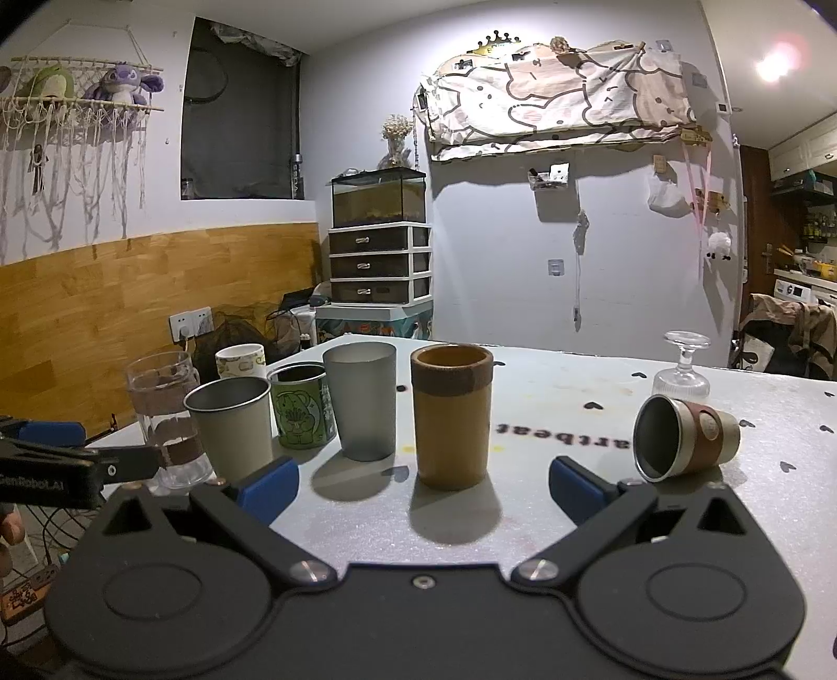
> Which way would a fan aimed from the small cup at pixel 664,430 at the brown tumbler at pixel 451,376 push the air, left or right as seen by the camera? Format: JSON
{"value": "left"}
> Seen from the reverse side of a transparent slide of this photo, which side of the small cup at pixel 664,430 is the brown tumbler at pixel 451,376 on: left or right? Format: JSON
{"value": "right"}
